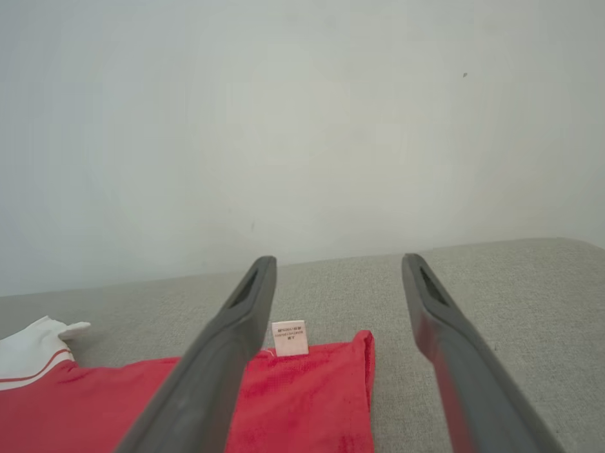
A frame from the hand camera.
How wide is the white label seen at (288, 330) where the fingers would close on it in centimeters?

About 2.6 centimetres, judging by the image.

Depth estimate for the white label seen at (288, 330), please. Report lengths in centimeters.

25.3 centimetres or so.

